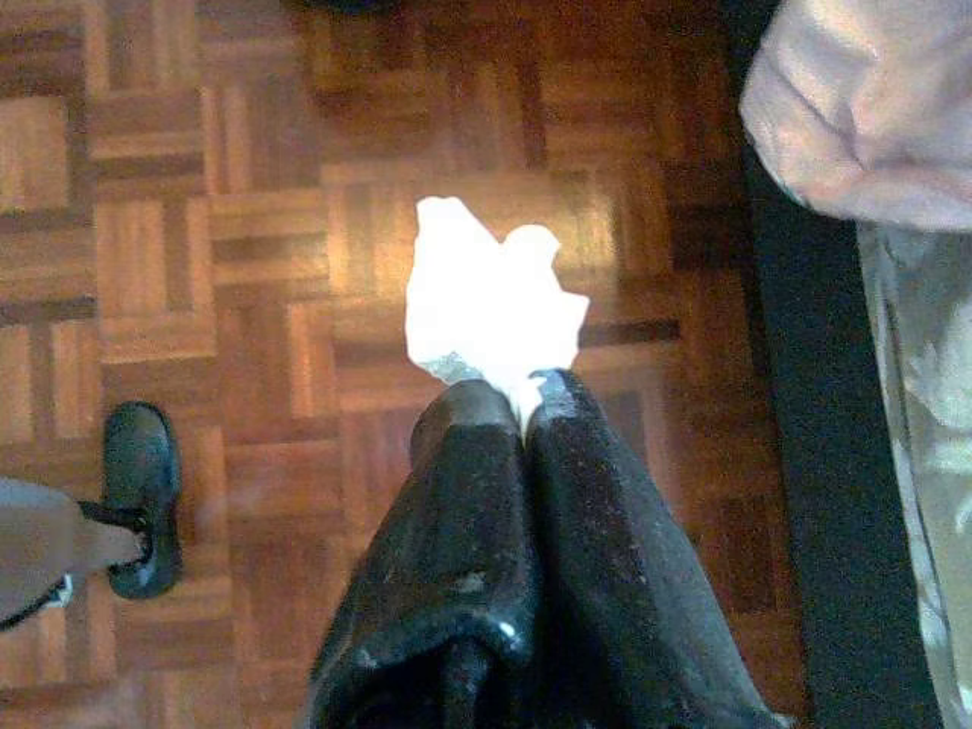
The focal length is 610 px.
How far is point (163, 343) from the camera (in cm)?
67.8
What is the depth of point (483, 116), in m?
0.675
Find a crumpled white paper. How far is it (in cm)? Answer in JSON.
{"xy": [486, 304], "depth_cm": 10.2}
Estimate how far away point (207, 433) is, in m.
0.674
